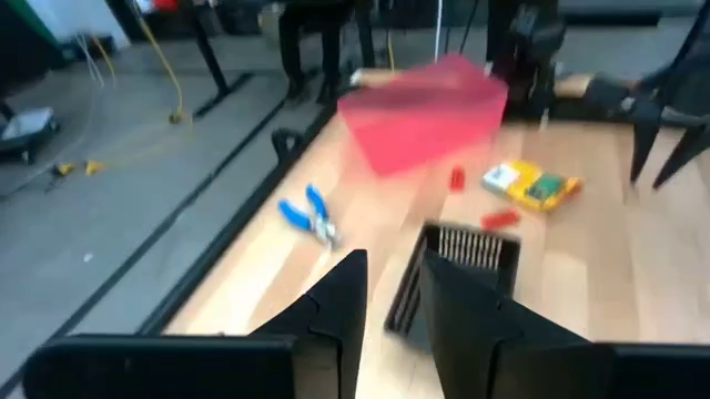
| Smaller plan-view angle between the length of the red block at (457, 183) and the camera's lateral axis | 79° |
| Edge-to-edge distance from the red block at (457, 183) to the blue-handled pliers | 196 mm |
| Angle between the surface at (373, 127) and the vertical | 89° |
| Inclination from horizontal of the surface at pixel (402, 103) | 75° |
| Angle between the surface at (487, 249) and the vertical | 12° |
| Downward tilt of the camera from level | 42° |
